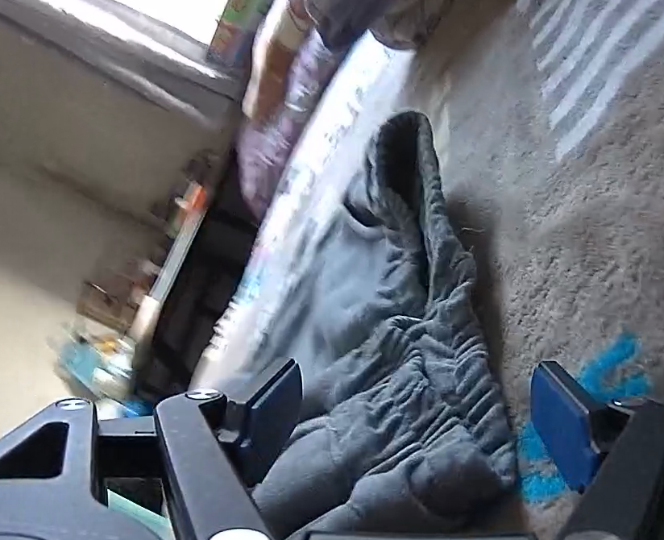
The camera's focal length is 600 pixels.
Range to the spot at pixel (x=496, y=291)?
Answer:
18.9 centimeters
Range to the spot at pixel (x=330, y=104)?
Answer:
114.1 centimeters
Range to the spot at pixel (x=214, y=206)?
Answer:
236.0 centimeters
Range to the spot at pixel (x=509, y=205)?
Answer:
20.9 centimeters
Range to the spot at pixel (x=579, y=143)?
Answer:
17.6 centimeters
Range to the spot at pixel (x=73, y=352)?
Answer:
200.3 centimeters
